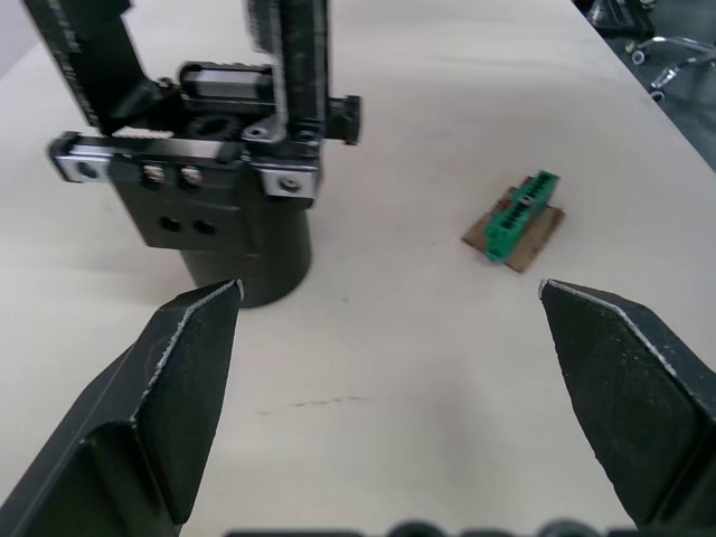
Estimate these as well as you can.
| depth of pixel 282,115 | 11.0 centimetres |
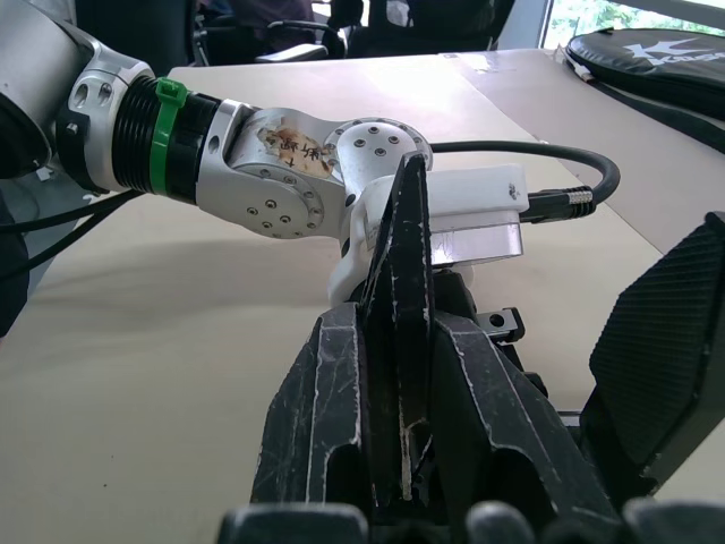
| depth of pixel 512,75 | 60.2 centimetres |
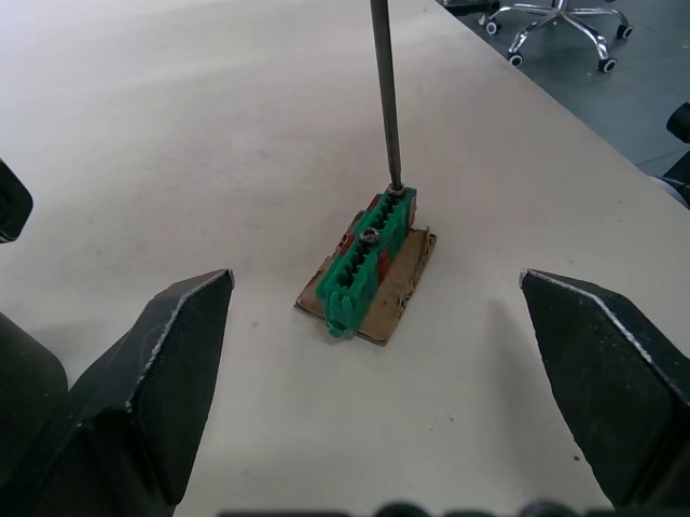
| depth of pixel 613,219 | 12.5 centimetres |
